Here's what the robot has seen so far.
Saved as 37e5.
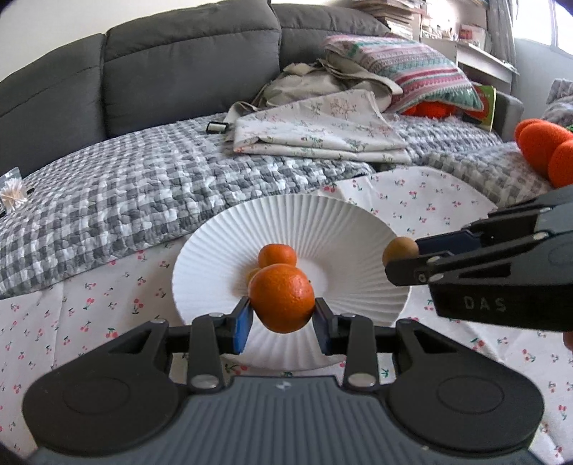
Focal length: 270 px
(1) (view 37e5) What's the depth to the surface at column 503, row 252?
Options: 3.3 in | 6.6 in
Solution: 3.3 in
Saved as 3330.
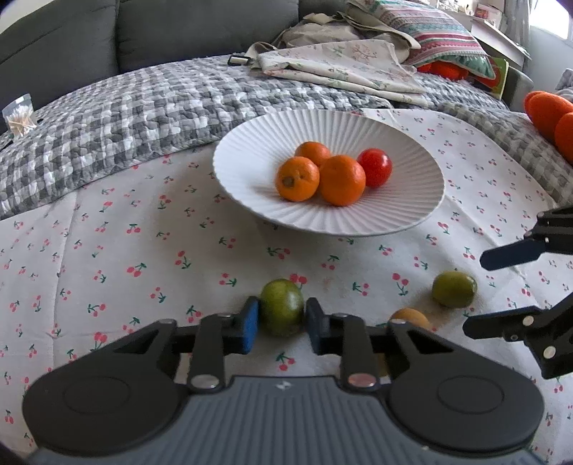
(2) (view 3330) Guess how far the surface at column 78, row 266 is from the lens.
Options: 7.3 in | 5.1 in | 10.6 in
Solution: 7.3 in
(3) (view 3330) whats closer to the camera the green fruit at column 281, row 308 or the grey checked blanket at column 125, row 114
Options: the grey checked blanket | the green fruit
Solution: the green fruit
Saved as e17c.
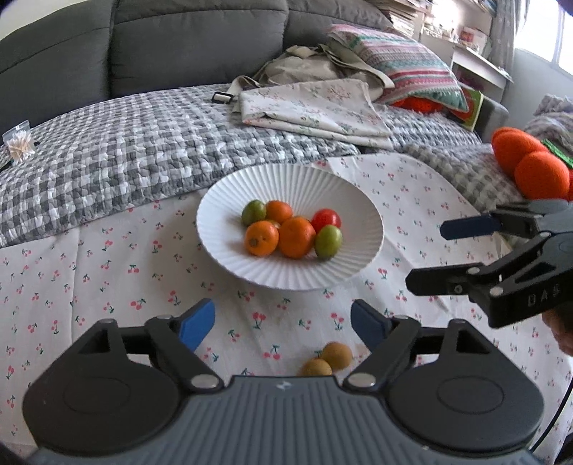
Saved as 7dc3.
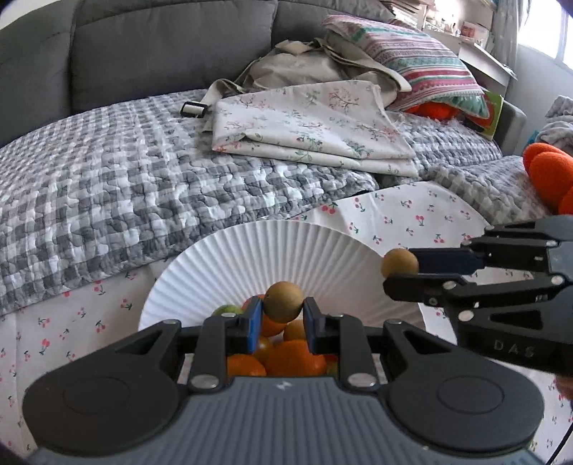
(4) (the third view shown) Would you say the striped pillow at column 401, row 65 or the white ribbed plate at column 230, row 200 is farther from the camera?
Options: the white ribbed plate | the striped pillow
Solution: the striped pillow
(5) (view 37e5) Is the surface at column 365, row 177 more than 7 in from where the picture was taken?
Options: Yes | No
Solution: Yes
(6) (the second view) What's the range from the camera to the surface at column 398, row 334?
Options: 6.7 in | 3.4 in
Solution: 3.4 in
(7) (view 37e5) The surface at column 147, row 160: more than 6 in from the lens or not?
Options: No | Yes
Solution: Yes
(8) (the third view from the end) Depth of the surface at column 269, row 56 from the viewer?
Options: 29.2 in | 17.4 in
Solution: 17.4 in
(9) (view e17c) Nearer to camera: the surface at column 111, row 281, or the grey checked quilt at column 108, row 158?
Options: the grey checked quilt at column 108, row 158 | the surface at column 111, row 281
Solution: the surface at column 111, row 281
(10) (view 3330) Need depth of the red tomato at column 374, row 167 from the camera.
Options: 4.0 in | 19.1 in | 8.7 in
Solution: 8.7 in
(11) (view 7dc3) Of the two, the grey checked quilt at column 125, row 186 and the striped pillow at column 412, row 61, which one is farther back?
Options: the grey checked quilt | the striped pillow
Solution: the striped pillow
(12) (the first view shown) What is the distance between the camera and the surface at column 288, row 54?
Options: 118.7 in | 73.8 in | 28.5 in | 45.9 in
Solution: 28.5 in
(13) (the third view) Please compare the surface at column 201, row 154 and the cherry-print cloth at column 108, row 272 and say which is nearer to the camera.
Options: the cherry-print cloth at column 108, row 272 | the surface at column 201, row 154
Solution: the cherry-print cloth at column 108, row 272
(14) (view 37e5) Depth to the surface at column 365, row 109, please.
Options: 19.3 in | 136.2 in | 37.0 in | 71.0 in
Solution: 19.3 in
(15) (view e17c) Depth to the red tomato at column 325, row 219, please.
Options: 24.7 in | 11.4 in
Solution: 11.4 in
